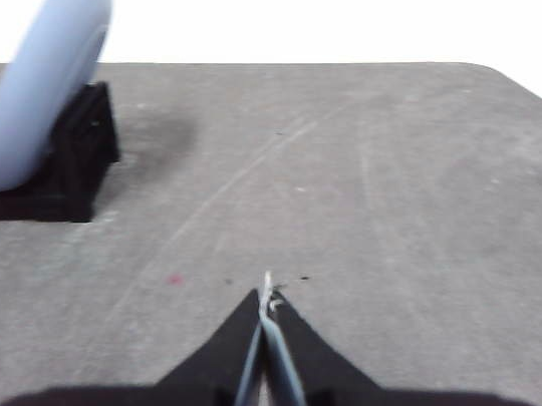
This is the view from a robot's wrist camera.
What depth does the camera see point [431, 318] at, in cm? about 28.4cm
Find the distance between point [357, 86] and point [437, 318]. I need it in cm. about 44.2cm
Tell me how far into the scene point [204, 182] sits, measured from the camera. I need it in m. about 0.419m
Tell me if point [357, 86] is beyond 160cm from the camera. nope
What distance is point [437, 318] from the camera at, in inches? about 11.2in
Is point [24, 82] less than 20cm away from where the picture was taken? nope
